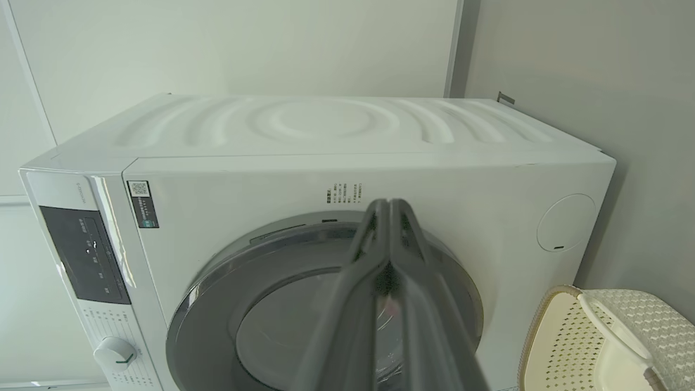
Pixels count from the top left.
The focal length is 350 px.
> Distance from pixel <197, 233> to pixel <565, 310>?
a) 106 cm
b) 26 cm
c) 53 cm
c)
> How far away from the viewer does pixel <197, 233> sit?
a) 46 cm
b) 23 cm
a)
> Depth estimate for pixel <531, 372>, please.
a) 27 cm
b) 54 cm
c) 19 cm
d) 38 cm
b)
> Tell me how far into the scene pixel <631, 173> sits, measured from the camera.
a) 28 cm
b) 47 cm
b)
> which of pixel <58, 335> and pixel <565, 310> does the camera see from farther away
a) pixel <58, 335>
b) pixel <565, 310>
a)
